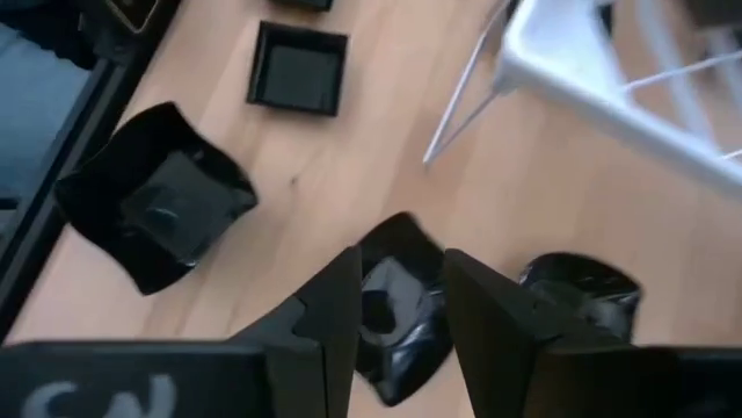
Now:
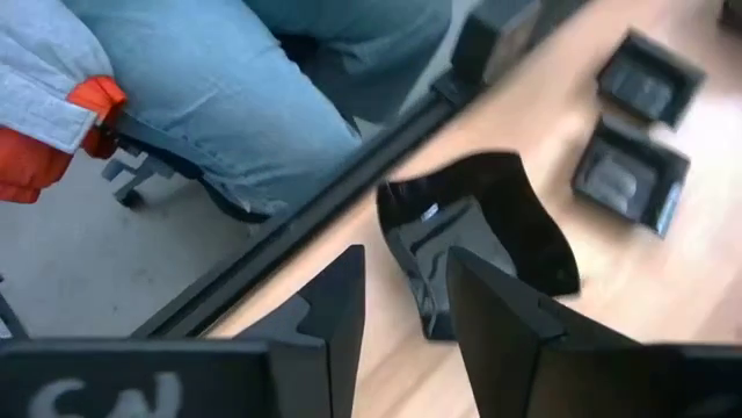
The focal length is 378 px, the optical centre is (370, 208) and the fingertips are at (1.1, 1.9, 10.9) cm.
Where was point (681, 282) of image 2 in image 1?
[373, 143]
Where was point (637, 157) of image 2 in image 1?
[311, 49]
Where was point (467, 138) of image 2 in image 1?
[156, 93]
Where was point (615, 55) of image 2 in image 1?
out of view
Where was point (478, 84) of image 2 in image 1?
[132, 36]
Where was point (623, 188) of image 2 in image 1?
[304, 84]
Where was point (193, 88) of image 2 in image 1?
out of view
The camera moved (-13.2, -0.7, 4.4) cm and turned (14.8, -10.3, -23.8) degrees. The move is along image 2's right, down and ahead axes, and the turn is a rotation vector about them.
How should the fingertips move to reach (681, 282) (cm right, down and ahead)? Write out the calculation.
Same point in image 1: (373, 143)
Lens distortion: small
With the camera's turn undone = (373, 143) rotated by (-14.8, 10.3, 23.8) degrees = (446, 260)
Disparity in x = 446 − 681 = -235 px
Pixels from centre = 446 − 370 = 76 px
Depth = (focal length × move right − pixels from centre × move ahead) ÷ disparity = (378 × (-13.2) − 76 × 4.4) ÷ (-235) = (-4989.6 − 334.4) ÷ (-235) = -5324 ÷ (-235) = 22.7 cm
Right of the camera ≈ 19.0 cm
Down from the camera ≈ 4.5 cm
Offset = (right, down, depth) − fingertips = (19.0, 4.5, 22.7) − (1.1, 1.9, 10.9) = (17.9, 2.6, 11.8) cm
If I closed now, would that point be between the fingertips? no
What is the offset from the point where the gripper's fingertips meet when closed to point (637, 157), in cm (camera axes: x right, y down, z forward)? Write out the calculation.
Same point in image 1: (311, 49)
Lens distortion: small
With the camera's turn undone = (311, 49) rotated by (-14.8, 10.3, 23.8) degrees = (425, 156)
Disparity in x = 425 − 637 = -212 px
Pixels from centre = 425 − 370 = 55 px
Depth = (focal length × move right − pixels from centre × move ahead) ÷ disparity = (378 × (-13.2) − 55 × 4.4) ÷ (-212) = (-4989.6 − 242) ÷ (-212) = -5231.6 ÷ (-212) = 24.7 cm
Right of the camera ≈ 17.7 cm
Down from the camera ≈ -3.4 cm
Offset = (right, down, depth) − fingertips = (17.7, -3.4, 24.7) − (1.1, 1.9, 10.9) = (16.6, -5.3, 13.8) cm
If I closed now, would that point be between the fingertips? no
